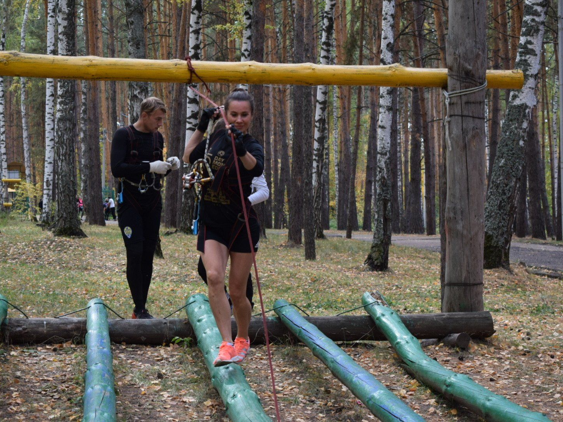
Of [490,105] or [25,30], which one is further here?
[490,105]

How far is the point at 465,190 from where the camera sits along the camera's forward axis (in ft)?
20.6

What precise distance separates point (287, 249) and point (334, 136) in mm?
16787

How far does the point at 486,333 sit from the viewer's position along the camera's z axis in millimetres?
6269

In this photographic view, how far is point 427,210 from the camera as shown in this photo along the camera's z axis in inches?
1103

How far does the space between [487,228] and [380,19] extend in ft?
55.3

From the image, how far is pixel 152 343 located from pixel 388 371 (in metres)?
2.33

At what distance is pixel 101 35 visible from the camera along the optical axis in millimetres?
29658

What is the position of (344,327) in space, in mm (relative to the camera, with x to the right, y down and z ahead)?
(652, 1208, 6324)

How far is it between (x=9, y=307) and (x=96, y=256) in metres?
5.21

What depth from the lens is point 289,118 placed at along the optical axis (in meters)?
45.0

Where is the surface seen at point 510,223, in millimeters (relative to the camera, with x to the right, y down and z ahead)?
(4406, 244, 11752)

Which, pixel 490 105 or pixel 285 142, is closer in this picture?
pixel 285 142

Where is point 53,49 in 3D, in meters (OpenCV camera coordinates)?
(-6.86, -4.86, 18.16)

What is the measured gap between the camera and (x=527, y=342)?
648 cm

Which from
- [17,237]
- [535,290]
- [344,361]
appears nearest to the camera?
[344,361]

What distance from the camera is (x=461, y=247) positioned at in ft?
20.7

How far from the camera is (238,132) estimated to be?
14.6 feet

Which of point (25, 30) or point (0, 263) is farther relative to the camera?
point (25, 30)

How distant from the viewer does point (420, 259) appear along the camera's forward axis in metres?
15.9

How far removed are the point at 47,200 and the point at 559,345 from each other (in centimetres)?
1668

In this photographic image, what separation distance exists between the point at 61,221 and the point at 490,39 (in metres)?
25.9

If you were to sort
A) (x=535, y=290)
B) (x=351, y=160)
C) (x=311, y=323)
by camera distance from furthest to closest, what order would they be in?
1. (x=351, y=160)
2. (x=535, y=290)
3. (x=311, y=323)
